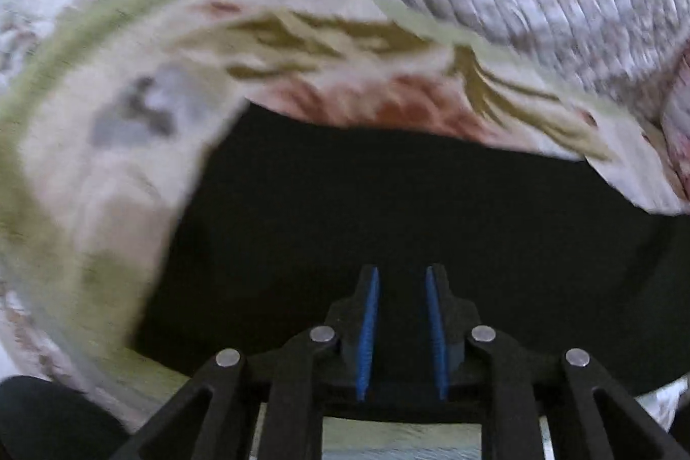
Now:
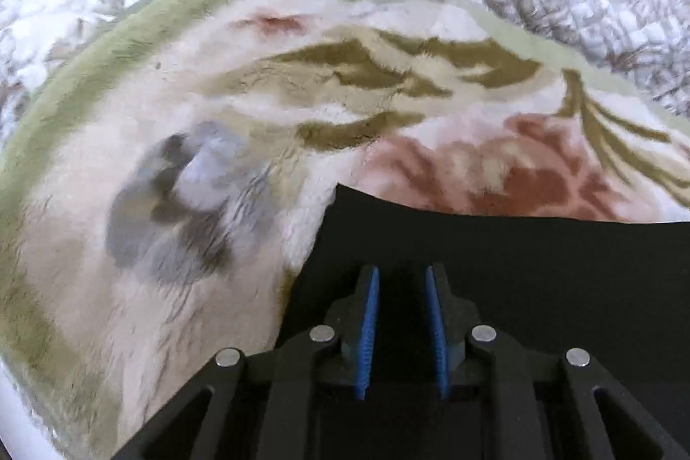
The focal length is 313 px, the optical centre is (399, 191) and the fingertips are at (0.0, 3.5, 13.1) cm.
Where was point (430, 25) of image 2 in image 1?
[337, 8]
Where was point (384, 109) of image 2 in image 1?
[288, 61]
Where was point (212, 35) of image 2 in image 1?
[175, 14]
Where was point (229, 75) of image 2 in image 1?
[184, 39]
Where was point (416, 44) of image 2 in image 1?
[321, 21]
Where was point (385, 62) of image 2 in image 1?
[294, 32]
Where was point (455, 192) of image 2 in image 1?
[335, 116]
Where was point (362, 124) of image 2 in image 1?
[270, 69]
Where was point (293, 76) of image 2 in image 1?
[229, 39]
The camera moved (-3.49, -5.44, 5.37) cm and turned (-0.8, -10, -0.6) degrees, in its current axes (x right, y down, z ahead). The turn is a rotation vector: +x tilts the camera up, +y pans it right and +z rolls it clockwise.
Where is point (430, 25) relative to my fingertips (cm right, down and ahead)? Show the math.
Same point in image 1: (337, 8)
Lens distortion: too large to triangulate
Depth by eye ≈ 20.3 cm
Right of the camera ≈ 2.3 cm
Down from the camera ≈ -12.0 cm
Offset = (right, down, depth) − fingertips = (2.3, -12.0, 20.3) − (0.0, 3.5, 13.1) = (2.3, -15.5, 7.2) cm
Would the fingertips close on that exact spot? no
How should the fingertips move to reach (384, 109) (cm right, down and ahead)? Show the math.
Same point in image 1: (288, 61)
Lens distortion: too large to triangulate
Depth by eye ≈ 15.9 cm
Right of the camera = (x − centre x) × depth / focal length = (384 − 399) × 15.9 / 313 = -0.8 cm
Down from the camera = (y − centre y) × depth / focal length = (109 − 191) × 15.9 / 313 = -4.2 cm
Offset = (right, down, depth) − fingertips = (-0.8, -4.2, 15.9) − (0.0, 3.5, 13.1) = (-0.8, -7.7, 2.8) cm
Would the fingertips close on that exact spot? no
